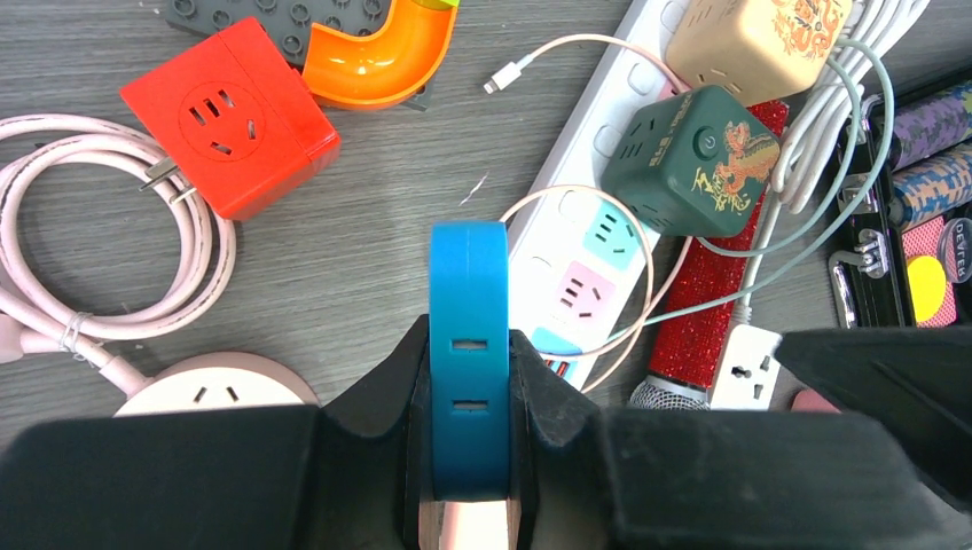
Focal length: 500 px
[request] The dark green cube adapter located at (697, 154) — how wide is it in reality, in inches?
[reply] About 3.0 in, judging by the image.
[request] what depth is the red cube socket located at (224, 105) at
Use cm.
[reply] About 19.3 cm from the camera.
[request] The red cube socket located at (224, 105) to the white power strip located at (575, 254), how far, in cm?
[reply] Estimated: 18.3 cm.
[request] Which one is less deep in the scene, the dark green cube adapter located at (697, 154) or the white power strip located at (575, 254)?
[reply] The closer one is the dark green cube adapter.
